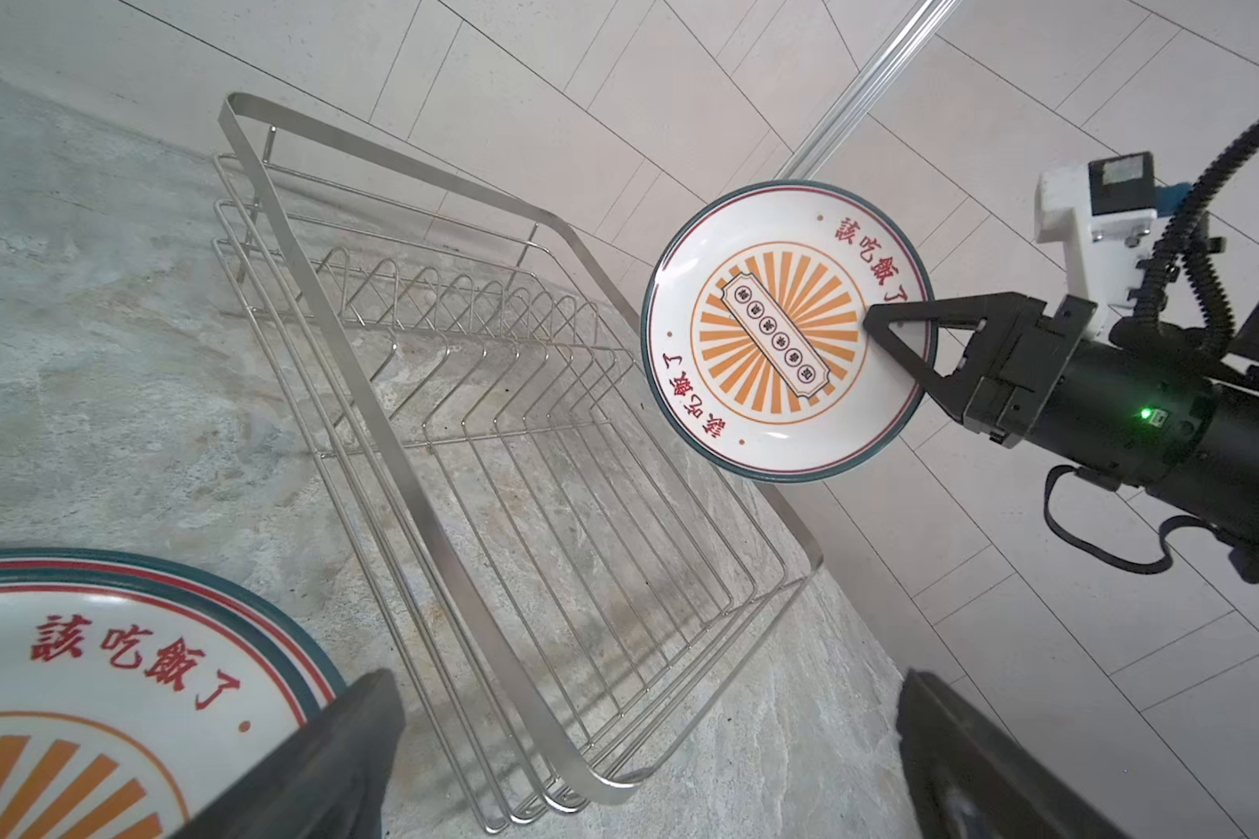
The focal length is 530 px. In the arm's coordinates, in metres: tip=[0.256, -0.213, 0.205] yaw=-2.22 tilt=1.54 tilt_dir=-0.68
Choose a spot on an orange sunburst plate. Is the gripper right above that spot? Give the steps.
Orange sunburst plate: at (775, 327)
Spot straight below the gripper: below the image
Error right in the image: about 0.094 m
Error up in the image: about 0.263 m
Image right, in the arm's axes = (cos(yaw), sin(yaw)) = (cos(-2.22), sin(-2.22)) = (-0.605, -0.797)
Image up, in the arm's axes = (-sin(yaw), cos(yaw)) = (0.797, -0.605)
Move = error right * image right + error up * image up = 0.094 * (-0.605, -0.797) + 0.263 * (0.797, -0.605) = (0.153, -0.234) m
New position = tip + move = (0.256, -0.213) + (0.153, -0.234) = (0.409, -0.447) m
Length of the move = sqrt(0.153^2 + (-0.234)^2) = 0.280 m
Lined up (within 0.02 m)? 0.280 >= 0.02, so no
